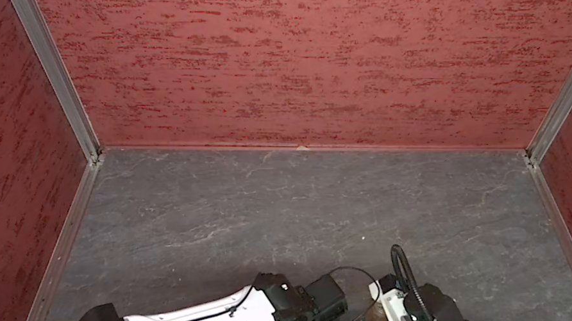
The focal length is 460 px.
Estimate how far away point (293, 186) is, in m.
1.168
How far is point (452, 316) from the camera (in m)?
0.635
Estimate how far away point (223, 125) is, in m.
1.220
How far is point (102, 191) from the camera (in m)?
1.162
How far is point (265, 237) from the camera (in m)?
1.069
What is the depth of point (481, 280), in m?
0.997
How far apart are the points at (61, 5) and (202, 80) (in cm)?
32.5
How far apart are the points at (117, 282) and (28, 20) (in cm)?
57.8
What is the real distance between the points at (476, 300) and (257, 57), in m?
0.710
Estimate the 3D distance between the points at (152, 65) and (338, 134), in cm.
49.4
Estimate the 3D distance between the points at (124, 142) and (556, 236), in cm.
112.7
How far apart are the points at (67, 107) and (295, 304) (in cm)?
86.9
